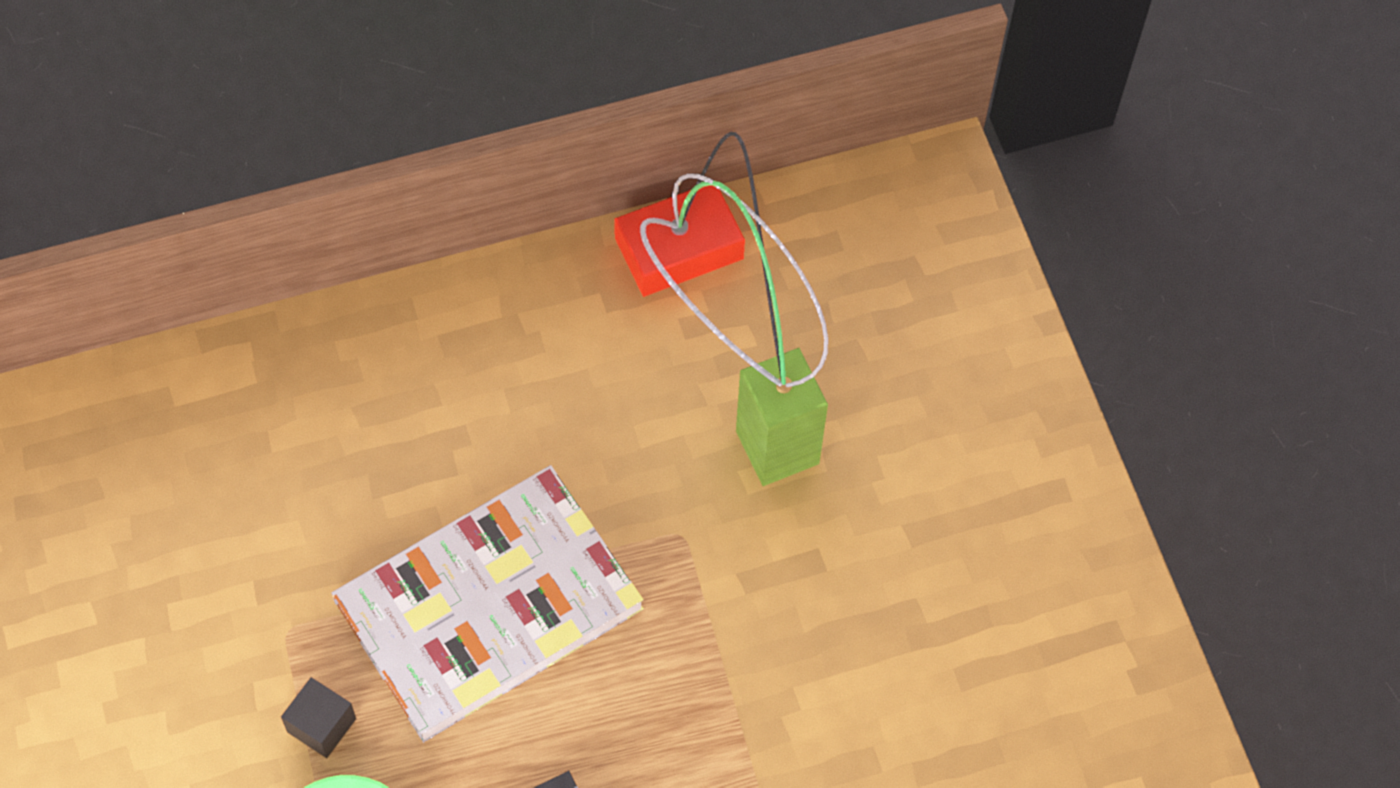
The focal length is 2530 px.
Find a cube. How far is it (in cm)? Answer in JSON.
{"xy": [318, 717], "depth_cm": 230.3}
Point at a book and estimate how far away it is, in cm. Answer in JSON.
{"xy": [487, 602], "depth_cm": 237.6}
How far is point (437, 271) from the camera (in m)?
2.56
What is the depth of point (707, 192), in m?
2.55
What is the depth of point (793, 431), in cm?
237.0
